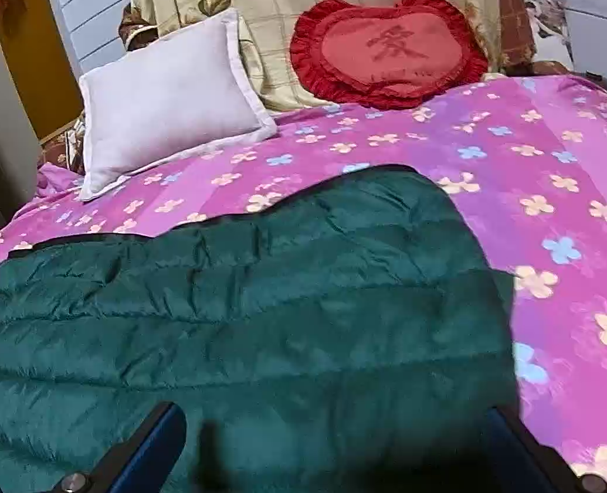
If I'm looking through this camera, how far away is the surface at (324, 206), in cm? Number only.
21.7
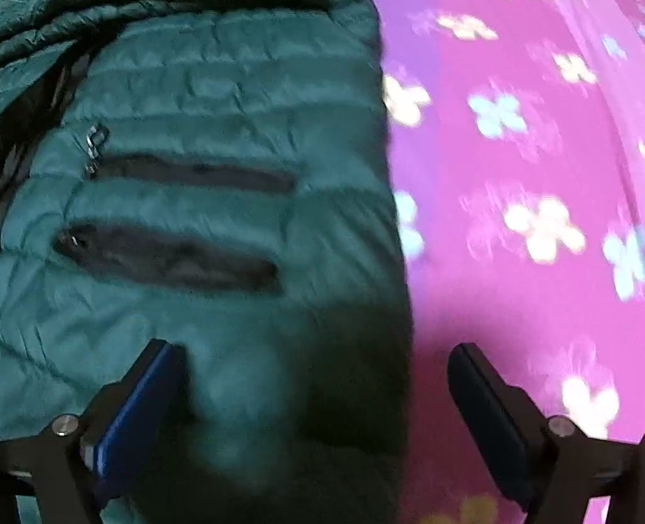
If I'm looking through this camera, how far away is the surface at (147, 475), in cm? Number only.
10.2
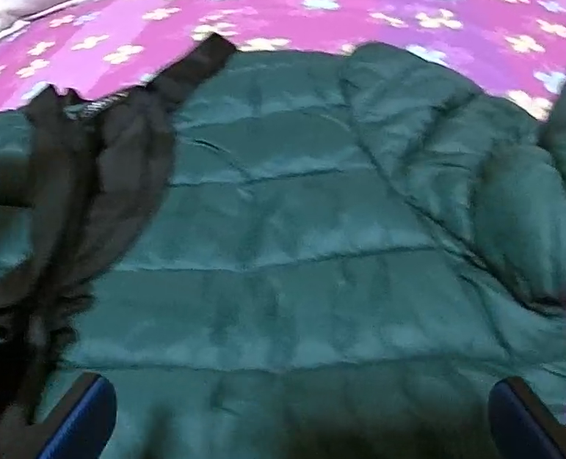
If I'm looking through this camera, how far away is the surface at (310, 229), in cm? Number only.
19.7
